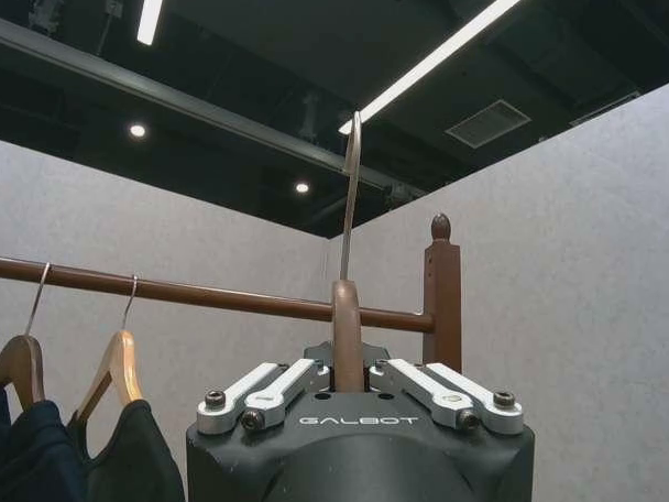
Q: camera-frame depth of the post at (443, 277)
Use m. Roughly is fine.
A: 0.56 metres
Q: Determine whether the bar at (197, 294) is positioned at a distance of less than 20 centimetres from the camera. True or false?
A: false
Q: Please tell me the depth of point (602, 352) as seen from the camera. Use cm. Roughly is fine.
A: 115 centimetres
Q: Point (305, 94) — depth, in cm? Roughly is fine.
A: 441 centimetres
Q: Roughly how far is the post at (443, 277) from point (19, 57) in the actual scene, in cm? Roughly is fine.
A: 529 centimetres
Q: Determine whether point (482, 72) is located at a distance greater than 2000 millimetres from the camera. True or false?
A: true
